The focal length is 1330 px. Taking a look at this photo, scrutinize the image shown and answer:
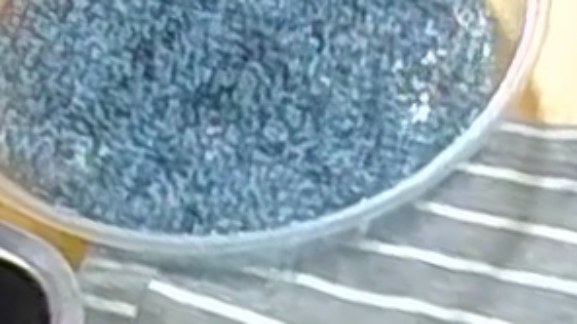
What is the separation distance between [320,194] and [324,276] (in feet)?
0.091

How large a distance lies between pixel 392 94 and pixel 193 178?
80 mm

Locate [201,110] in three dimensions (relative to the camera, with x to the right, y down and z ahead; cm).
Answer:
(-3.1, -1.9, 47.5)

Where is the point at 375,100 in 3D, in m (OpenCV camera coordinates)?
(0.031, -0.022, 0.480)

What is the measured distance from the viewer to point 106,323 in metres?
0.441

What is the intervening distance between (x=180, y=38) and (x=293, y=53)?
43 mm

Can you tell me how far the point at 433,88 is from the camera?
19.17 inches

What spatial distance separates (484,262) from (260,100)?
98 mm

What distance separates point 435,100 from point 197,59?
0.288ft

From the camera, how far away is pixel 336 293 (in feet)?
1.466

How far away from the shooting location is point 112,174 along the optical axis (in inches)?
18.29

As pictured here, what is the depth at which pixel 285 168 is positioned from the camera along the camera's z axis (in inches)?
18.21

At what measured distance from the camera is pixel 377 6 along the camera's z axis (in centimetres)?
49.8

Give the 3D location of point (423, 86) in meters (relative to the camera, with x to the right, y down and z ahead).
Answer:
(0.049, -0.027, 0.486)

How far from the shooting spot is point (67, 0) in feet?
1.701

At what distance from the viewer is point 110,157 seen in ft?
1.537

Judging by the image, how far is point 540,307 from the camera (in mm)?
440

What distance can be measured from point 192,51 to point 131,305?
0.325ft

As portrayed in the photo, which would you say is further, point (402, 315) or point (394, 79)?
point (394, 79)

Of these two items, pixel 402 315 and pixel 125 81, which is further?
pixel 125 81
